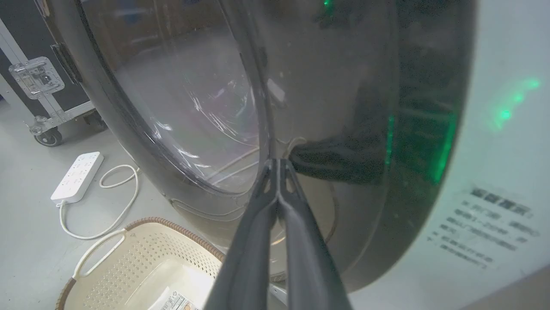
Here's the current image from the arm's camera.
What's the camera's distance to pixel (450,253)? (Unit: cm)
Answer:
10.8 centimetres
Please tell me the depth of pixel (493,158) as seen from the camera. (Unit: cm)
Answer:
7.4 centimetres
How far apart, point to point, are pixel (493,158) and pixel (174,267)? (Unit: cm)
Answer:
63.6 centimetres
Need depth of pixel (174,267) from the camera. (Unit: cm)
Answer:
53.0 centimetres
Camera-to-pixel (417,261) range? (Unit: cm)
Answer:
12.7 centimetres
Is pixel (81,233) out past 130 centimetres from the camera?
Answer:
No
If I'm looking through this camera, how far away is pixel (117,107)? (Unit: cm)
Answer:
32.7 centimetres
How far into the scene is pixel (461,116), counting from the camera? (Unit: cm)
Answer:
7.3 centimetres
